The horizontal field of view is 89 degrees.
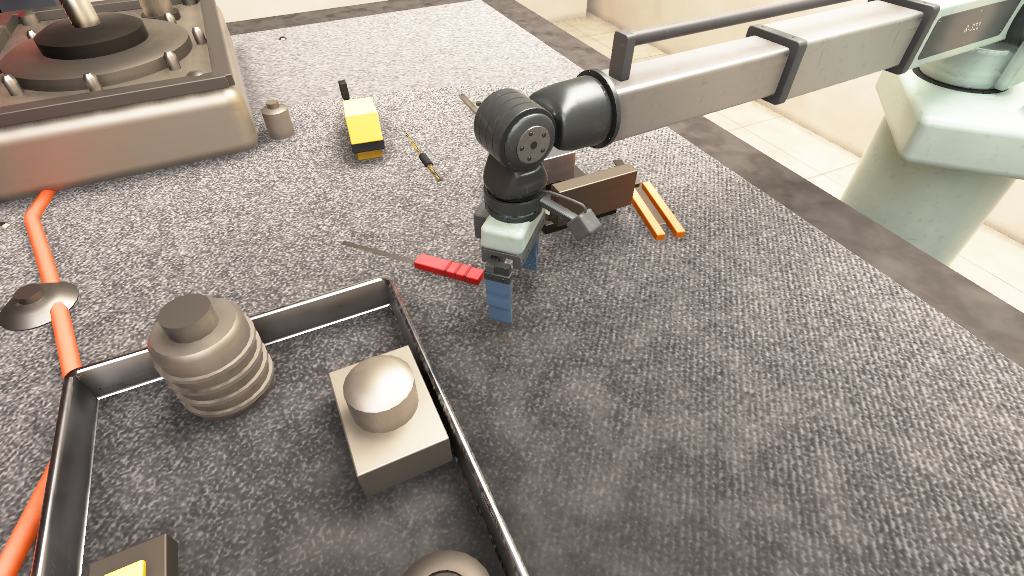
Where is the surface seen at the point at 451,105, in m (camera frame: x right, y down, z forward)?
(-0.130, -0.391, 1.119)

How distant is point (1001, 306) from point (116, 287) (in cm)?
119.8

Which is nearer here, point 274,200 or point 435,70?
point 274,200

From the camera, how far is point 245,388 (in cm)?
55.2

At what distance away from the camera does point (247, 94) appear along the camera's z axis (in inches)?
45.82

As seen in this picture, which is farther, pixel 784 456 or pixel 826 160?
pixel 826 160

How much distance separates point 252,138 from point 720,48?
81.1 centimetres

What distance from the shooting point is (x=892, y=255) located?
0.774 metres

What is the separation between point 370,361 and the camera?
0.516 m

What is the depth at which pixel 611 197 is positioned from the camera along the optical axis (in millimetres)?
763

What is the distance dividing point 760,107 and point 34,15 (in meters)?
2.980

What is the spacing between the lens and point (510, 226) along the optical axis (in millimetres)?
573

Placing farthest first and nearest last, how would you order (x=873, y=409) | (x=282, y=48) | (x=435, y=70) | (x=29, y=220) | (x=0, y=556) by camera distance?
(x=282, y=48)
(x=435, y=70)
(x=29, y=220)
(x=873, y=409)
(x=0, y=556)

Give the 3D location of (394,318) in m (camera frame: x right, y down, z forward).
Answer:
(-0.152, 0.039, 0.675)

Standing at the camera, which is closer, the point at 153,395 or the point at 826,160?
the point at 153,395

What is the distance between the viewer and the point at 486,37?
1416 mm

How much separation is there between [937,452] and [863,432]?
0.069 metres

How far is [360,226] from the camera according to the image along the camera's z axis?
2.675 ft

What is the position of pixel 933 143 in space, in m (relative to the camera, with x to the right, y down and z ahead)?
(0.738, -0.253, 0.916)

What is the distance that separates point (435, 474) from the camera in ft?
1.715

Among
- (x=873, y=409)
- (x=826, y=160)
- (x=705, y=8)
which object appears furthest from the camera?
(x=705, y=8)

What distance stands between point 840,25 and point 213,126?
990mm

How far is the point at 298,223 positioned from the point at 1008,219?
2.563m
